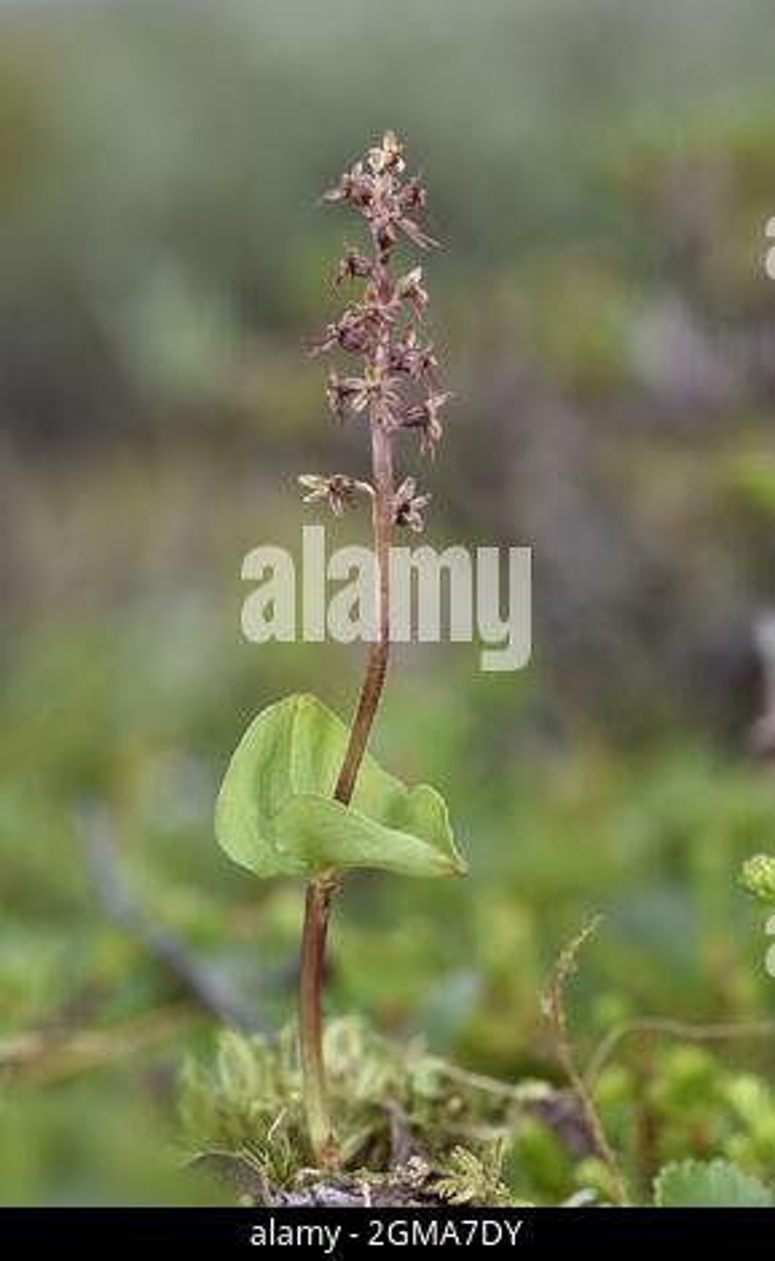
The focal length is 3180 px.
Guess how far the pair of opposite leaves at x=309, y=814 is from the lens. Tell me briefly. Maybe 27.1 centimeters.
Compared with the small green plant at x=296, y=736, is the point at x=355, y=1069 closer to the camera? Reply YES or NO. NO.
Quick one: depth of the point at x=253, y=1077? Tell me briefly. 32.5 centimeters or so.
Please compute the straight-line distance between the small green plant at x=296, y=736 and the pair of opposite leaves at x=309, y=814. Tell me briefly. Straight line: 1.5 centimeters.
